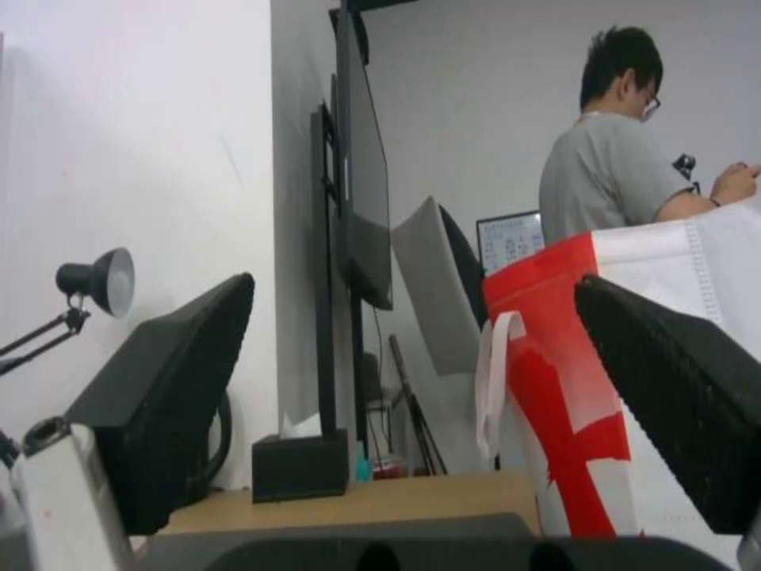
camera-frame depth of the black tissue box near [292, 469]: 83.2 cm.
